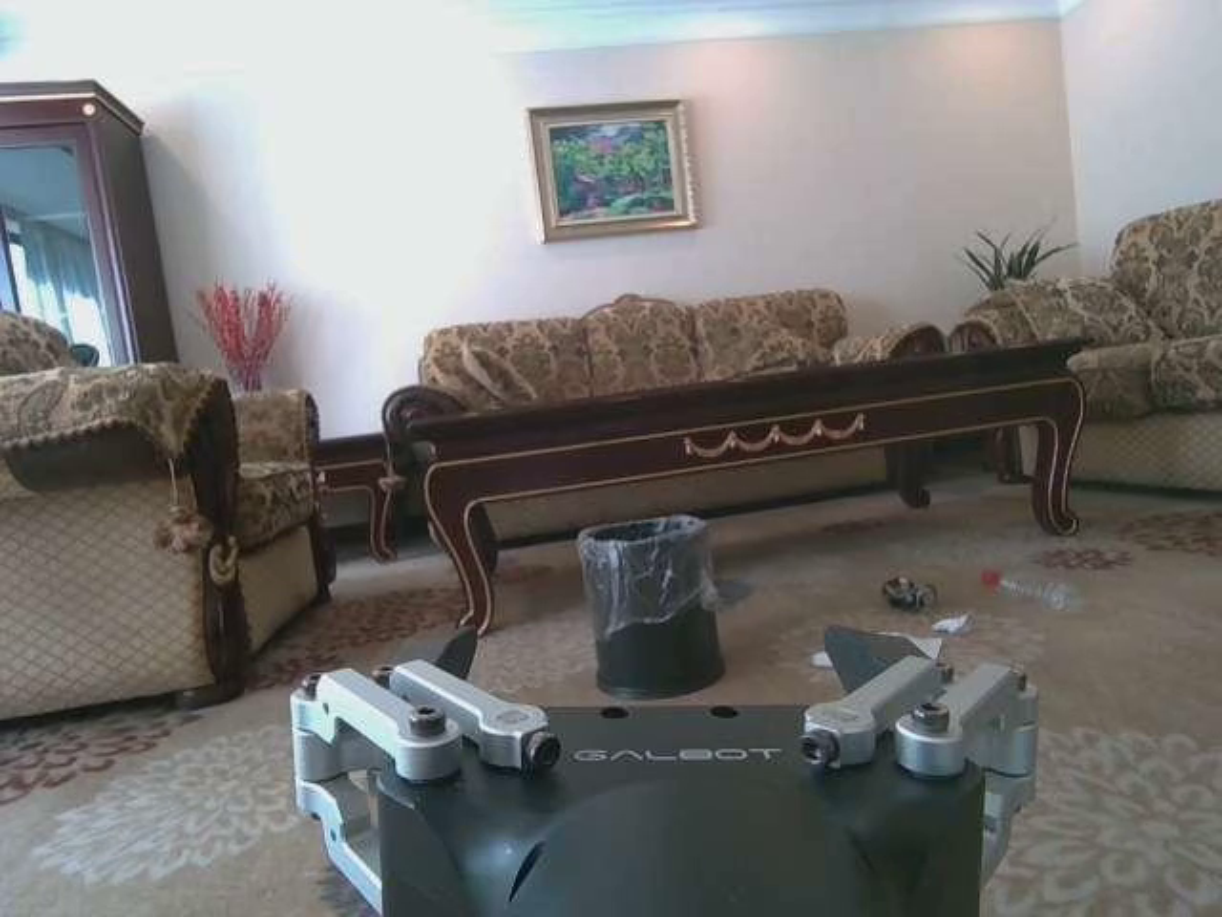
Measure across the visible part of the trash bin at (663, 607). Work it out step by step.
Actual size: about 19.7 cm
Edges: (595, 617), (714, 600)
Apparent size = sqrt((714 - 595)^2 + (617 - 600)^2) = 120 px
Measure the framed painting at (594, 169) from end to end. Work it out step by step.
Actual size: about 77.7 cm
Edges: (536, 175), (690, 161)
Apparent size = sqrt((690 - 536)^2 + (175 - 161)^2) = 155 px
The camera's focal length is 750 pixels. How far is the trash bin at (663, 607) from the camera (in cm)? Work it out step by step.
Depth = focal length * actual size / apparent size = 750 * 19.7 / 120 = 123.1 cm
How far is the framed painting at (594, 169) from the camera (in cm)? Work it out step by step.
Depth = focal length * actual size / apparent size = 750 * 77.7 / 155 = 376.0 cm
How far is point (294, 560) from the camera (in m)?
2.014
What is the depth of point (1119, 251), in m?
2.861
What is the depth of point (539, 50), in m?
3.651
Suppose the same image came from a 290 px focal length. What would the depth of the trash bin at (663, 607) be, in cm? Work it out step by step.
Depth = focal length * actual size / apparent size = 290 * 19.7 / 120 = 47.6 cm
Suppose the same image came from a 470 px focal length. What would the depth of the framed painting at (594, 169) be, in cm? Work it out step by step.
Depth = focal length * actual size / apparent size = 470 * 77.7 / 155 = 235.6 cm
